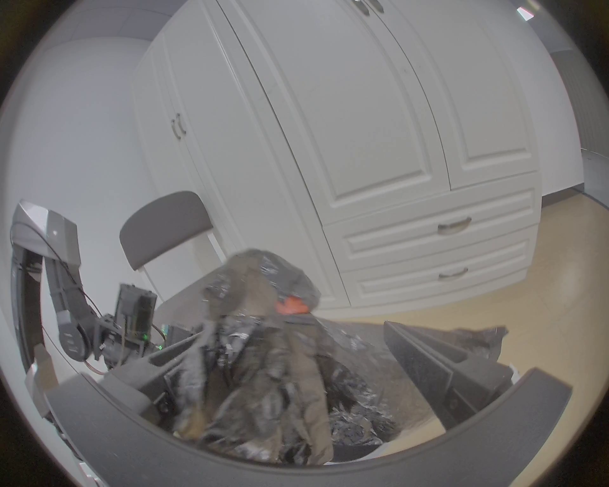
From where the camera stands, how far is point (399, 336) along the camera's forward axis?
72 millimetres

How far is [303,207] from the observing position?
511mm

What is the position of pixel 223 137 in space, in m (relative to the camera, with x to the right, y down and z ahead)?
(-0.281, -0.372, 0.470)

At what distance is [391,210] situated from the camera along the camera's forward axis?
0.429 meters

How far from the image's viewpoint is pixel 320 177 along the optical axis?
450 mm

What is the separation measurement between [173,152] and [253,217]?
1.700 ft

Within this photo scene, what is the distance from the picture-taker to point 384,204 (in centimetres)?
42.9

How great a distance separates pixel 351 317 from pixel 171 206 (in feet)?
2.911

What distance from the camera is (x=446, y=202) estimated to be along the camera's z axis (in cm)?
36.2

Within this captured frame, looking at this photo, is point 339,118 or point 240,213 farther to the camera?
point 240,213

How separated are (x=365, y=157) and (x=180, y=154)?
741 mm

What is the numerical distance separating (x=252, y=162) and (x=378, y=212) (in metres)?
0.422

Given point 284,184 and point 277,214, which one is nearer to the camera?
point 284,184

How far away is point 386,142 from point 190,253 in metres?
1.052

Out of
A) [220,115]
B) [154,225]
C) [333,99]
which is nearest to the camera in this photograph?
[333,99]

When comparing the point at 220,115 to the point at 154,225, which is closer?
the point at 220,115

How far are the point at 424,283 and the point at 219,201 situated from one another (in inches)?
32.95

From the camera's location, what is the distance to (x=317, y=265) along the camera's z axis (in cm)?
59.9

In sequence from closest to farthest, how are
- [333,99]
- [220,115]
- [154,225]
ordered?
[333,99] < [220,115] < [154,225]

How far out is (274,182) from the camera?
0.498 metres

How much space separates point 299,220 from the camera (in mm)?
536

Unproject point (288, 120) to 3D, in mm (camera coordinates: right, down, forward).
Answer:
(-43, -351, 394)

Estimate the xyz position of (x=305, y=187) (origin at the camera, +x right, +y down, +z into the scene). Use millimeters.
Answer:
(5, -171, 479)
